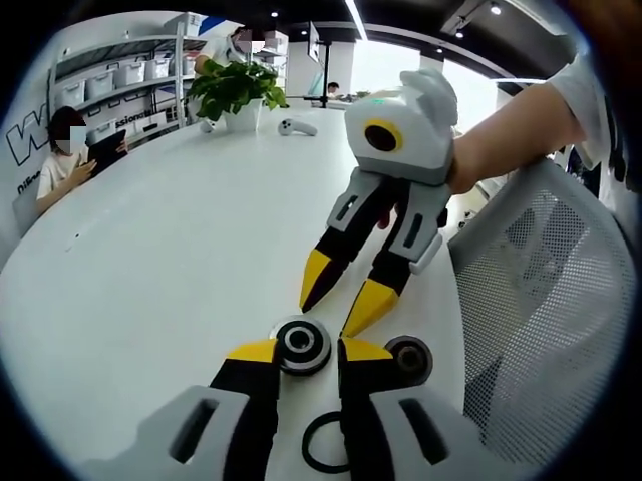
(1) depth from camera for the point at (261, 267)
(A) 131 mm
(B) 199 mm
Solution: B
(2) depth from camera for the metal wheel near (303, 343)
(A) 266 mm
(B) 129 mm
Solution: B
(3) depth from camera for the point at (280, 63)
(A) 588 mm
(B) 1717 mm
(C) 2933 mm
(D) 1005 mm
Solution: C
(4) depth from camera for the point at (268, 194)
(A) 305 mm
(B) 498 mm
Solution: A
